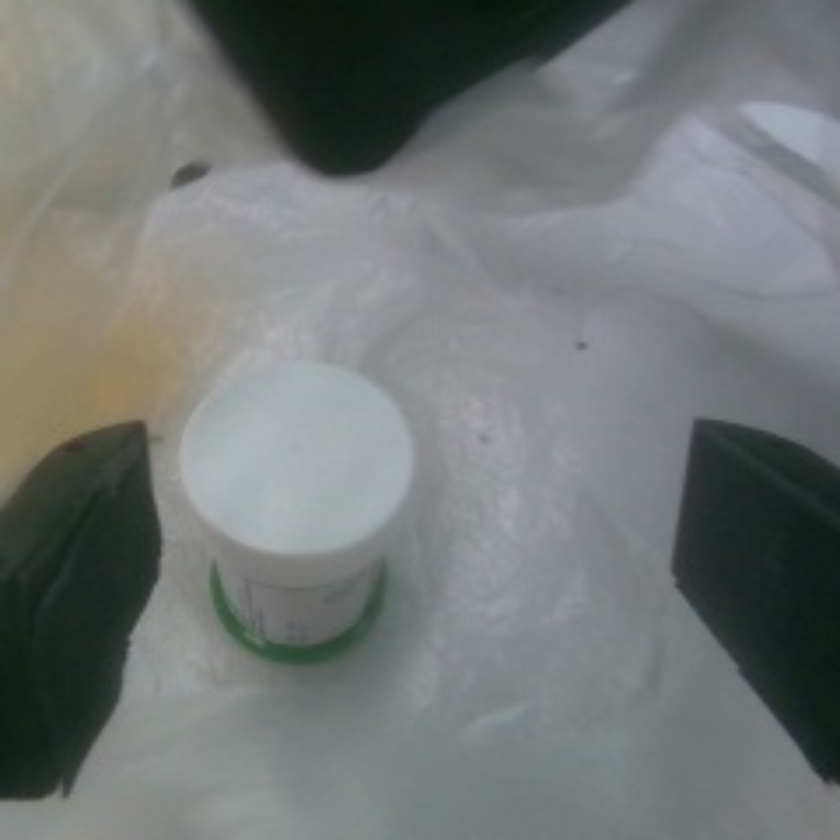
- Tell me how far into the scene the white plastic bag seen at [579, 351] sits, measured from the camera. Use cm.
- 21.6 centimeters
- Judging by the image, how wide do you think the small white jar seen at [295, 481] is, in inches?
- 1.3 inches
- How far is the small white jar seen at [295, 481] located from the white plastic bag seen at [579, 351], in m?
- 0.123 meters
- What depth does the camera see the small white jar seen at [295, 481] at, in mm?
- 122 millimeters
